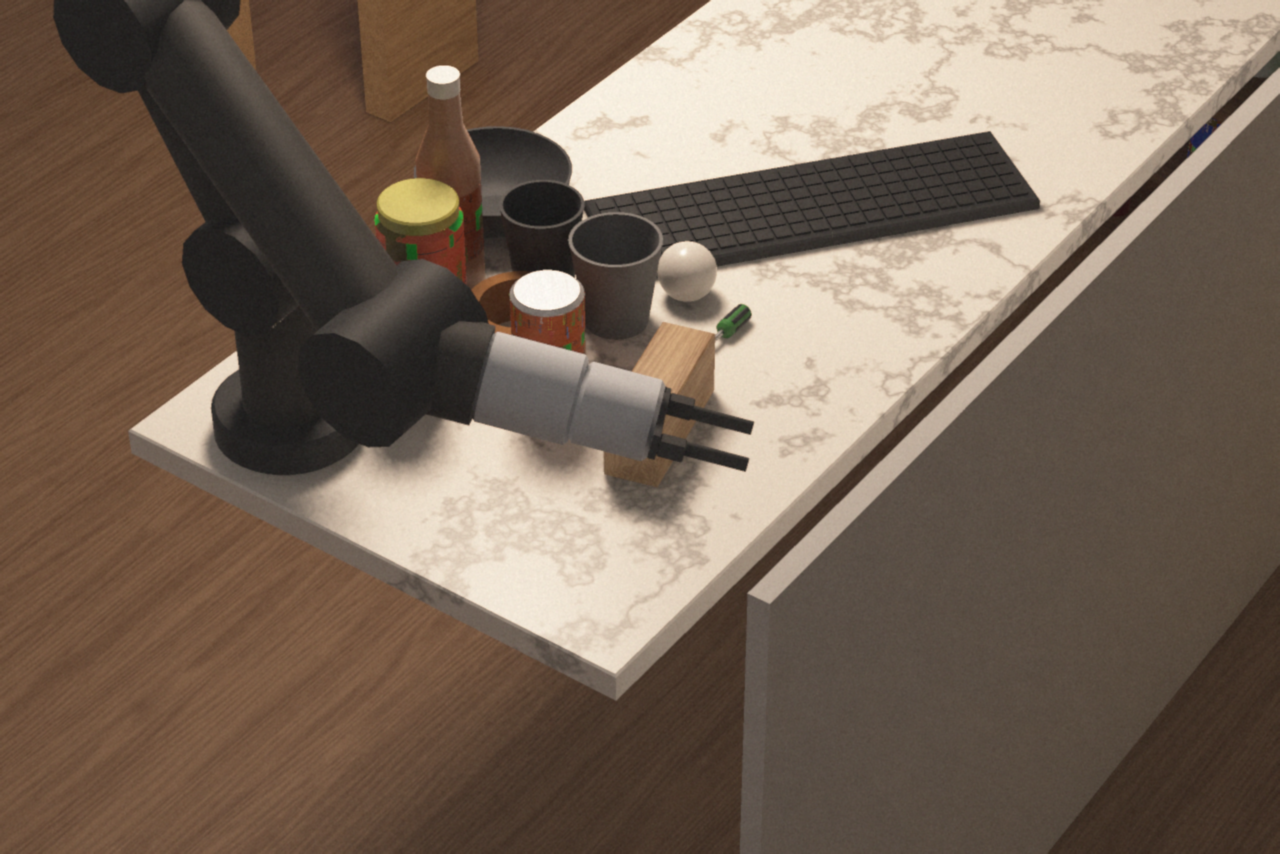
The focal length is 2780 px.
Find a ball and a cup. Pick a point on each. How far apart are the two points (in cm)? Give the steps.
Ball: at (687, 271), depth ≈ 260.5 cm
Cup: at (616, 271), depth ≈ 253.3 cm
Offset across the image ≈ 6.6 cm
Depth offset = 260.5 - 253.3 = 7.2 cm
Total distance = √(offset across the image² + depth offset²) = √(6.6² + 7.2²) = 9.8 cm
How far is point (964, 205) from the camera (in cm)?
274.0
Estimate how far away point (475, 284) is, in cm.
265.0
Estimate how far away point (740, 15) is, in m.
3.050
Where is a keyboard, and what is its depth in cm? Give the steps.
Location: (834, 199)
Edge pixels: (661, 231), (1018, 170)
Apparent span = √((1018 - 661)² + (231 - 170)²) = 362 px
Actual span ≈ 37.2 cm
Distance from the camera = focal length × actual span / apparent span = 2780 × 37.2 / 362 = 285.7 cm
